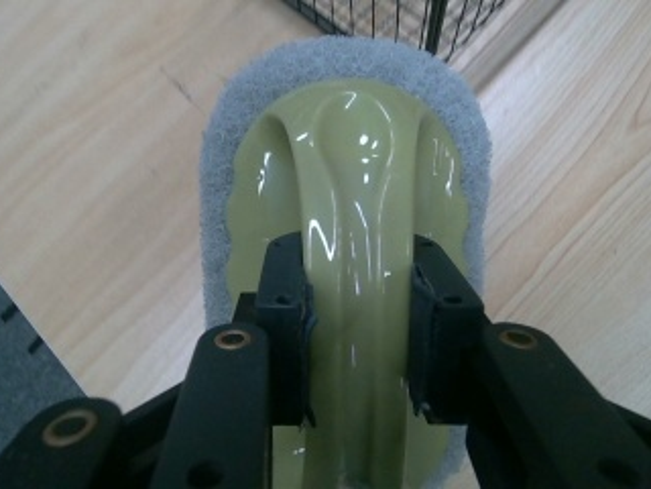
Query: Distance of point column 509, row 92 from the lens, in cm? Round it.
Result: 23 cm.
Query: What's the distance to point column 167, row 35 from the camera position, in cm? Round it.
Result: 25 cm.
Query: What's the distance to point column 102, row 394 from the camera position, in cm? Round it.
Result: 22 cm.
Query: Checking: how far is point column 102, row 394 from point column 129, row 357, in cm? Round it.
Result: 2 cm.
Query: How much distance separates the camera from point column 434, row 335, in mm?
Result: 78 mm.
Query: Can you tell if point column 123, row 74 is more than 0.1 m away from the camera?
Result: Yes.
